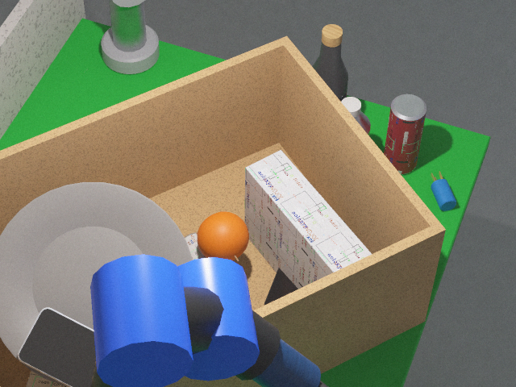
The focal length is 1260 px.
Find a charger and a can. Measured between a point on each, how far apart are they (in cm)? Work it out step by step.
Charger: pixel (443, 193), depth ≈ 190.3 cm
Can: pixel (405, 132), depth ≈ 187.5 cm
Difference in the image plane ≈ 10.9 cm
Depth difference = 190.3 − 187.5 = 2.8 cm
Straight-line distance = √(difference in the image plane² + depth difference²) = √(10.9² + 2.8²) = 11.3 cm
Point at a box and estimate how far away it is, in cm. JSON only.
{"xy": [295, 223], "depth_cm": 169.6}
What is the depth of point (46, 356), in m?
1.601
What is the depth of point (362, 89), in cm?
300.4
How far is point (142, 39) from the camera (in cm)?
205.6
